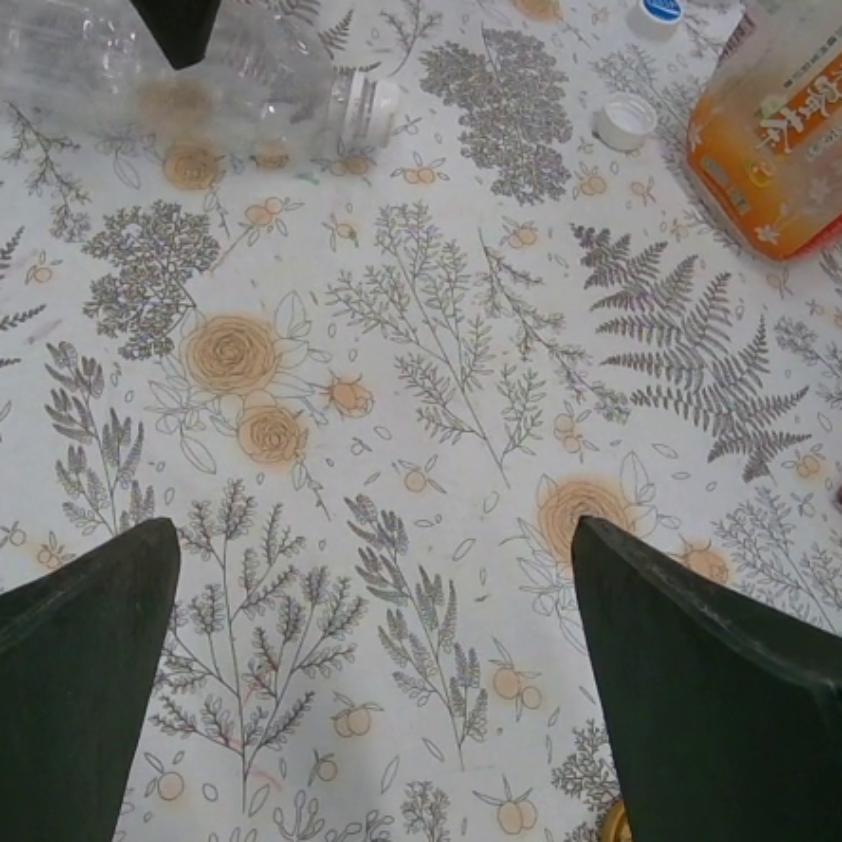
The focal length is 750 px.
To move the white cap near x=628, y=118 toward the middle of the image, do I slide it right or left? left
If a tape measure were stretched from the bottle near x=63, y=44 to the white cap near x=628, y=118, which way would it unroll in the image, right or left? right
